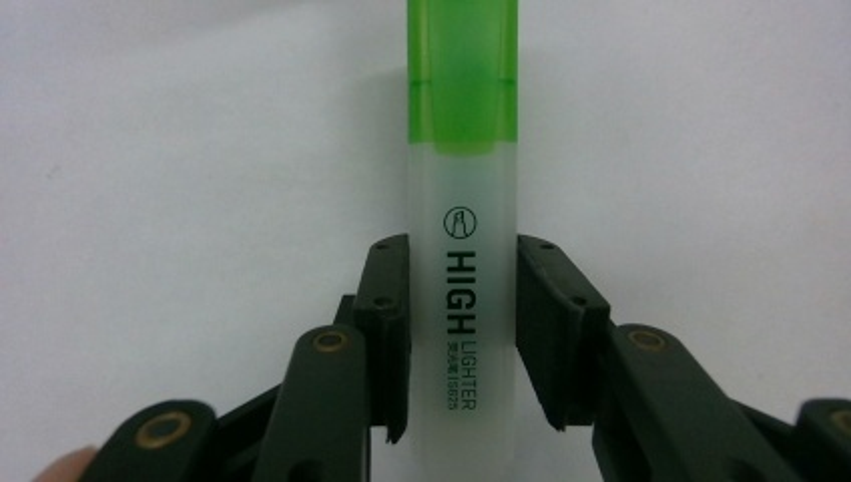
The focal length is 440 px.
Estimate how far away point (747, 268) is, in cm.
13.5
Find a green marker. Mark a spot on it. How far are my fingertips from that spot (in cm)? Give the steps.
Where the fingertips would meet: pixel (462, 270), depth: about 11.4 cm
Green marker: pixel (462, 31), depth: about 8.2 cm
Ahead = object depth - fingertip depth = 8.2 - 11.4 = -3.2 cm
Right of the fingertips: about -0.3 cm
Down from the fingertips: about -4.7 cm
Total distance = sqrt(ahead^2 + right^2 + down^2) = sqrt((-3.2)^2 + (-0.3)^2 + (-4.7)^2) = 5.7 cm
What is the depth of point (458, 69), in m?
0.08
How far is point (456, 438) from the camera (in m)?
0.09
